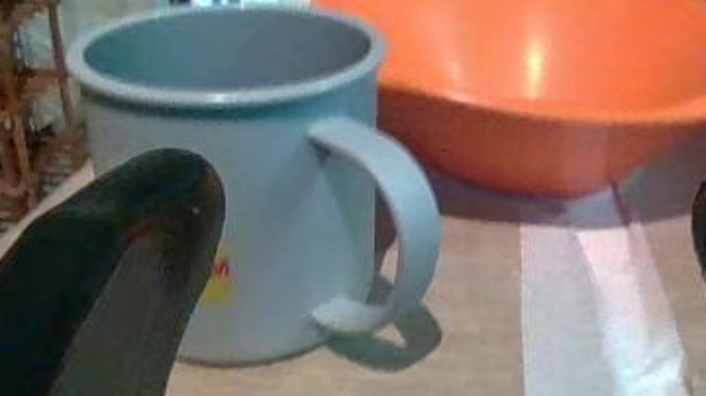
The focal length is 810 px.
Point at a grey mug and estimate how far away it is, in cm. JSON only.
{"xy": [240, 173], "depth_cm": 19.0}
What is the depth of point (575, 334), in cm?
23.3
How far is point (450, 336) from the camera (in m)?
0.231
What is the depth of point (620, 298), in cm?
24.9
